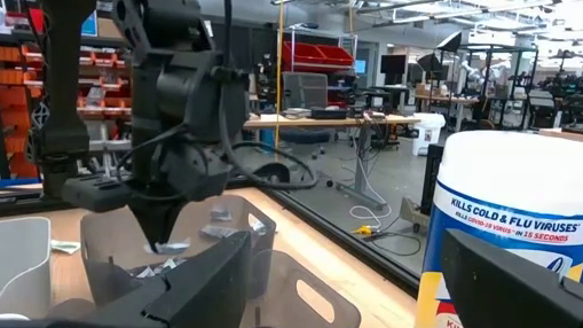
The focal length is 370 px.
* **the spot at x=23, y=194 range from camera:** 66 cm
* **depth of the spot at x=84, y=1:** 54 cm
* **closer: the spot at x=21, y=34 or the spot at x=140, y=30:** The spot at x=140, y=30
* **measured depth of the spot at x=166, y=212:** 40 cm
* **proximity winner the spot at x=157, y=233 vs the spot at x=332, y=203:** The spot at x=157, y=233
